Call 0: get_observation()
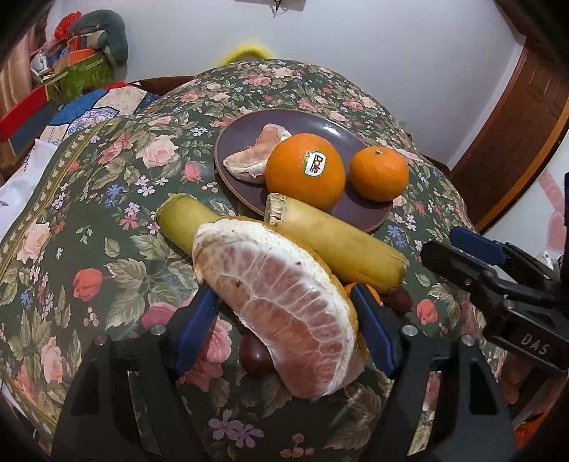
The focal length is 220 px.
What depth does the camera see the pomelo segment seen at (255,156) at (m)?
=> Looks like 0.189 m.
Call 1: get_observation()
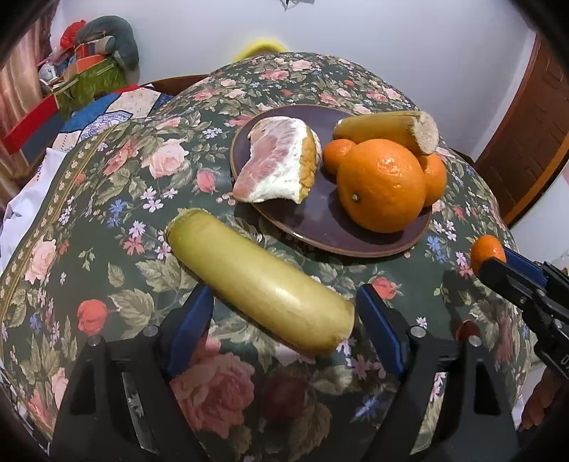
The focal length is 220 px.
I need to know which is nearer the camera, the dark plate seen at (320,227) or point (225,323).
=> Point (225,323) is nearer.
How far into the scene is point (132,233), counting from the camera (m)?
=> It's roughly 0.124 m from the lens.
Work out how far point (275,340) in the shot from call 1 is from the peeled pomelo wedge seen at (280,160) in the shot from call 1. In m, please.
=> I get 0.104 m.
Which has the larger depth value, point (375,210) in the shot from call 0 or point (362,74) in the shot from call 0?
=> I'd go with point (362,74) in the shot from call 0.
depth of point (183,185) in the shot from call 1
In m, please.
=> Maybe 0.161 m.
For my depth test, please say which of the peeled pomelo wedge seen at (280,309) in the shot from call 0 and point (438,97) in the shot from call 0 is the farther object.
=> Point (438,97) in the shot from call 0 sits farther back.
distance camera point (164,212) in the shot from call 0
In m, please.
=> About 0.129 m.
